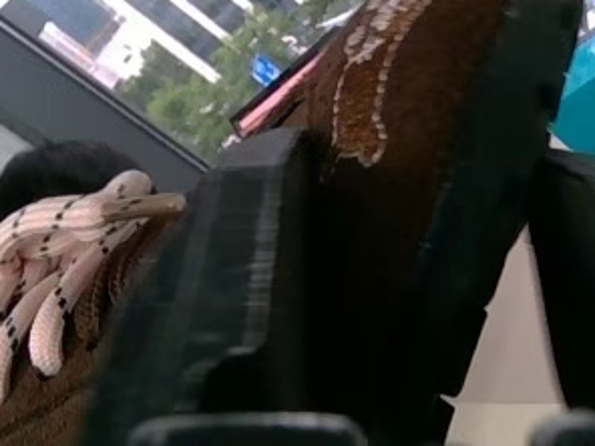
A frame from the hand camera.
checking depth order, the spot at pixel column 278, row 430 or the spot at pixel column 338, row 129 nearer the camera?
spot at pixel column 278, row 430
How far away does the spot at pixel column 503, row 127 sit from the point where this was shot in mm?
86
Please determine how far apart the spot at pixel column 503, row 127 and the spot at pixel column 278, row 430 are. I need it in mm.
42
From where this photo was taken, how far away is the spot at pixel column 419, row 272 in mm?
83
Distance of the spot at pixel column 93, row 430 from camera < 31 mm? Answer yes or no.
no
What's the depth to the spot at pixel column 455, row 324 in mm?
86
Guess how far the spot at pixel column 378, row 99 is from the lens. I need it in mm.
91
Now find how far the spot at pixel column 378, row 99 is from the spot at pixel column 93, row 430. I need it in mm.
46
